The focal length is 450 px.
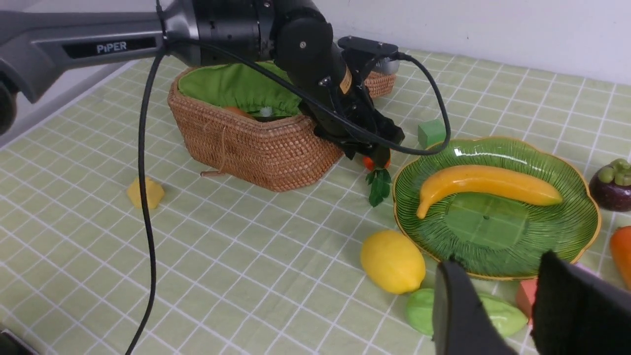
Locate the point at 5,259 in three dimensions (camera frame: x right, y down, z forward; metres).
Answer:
(-0.481, 0.112, 0.675)

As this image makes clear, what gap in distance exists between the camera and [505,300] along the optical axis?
51.8 centimetres

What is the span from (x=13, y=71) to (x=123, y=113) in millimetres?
635

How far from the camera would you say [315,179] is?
69.4cm

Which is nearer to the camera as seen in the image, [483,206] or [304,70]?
[304,70]

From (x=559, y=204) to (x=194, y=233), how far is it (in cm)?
50.6

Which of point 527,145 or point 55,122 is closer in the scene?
point 527,145

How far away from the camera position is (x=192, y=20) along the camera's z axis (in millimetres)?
368

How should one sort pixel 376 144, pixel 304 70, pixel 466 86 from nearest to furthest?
pixel 304 70
pixel 376 144
pixel 466 86

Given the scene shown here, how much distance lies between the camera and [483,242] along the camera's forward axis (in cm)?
57.6

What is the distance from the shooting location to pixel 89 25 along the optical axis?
35.2 centimetres

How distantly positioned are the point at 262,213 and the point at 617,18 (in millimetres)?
627

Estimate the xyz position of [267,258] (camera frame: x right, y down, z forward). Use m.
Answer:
(-0.077, 0.099, 0.607)

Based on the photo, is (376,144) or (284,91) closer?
(376,144)

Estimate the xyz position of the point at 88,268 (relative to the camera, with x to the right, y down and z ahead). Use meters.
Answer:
(-0.335, 0.119, 0.639)

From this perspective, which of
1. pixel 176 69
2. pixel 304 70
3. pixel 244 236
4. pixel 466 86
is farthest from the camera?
pixel 176 69

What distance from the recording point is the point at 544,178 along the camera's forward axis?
61.2 centimetres

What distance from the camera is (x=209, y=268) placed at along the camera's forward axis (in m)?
0.609

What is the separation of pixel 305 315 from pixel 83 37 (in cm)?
36.9

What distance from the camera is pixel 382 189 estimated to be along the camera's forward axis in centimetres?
64.0

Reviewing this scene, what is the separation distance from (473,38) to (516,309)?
0.558m

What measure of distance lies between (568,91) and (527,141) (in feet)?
0.519

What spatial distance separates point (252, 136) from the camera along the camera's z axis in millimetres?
623
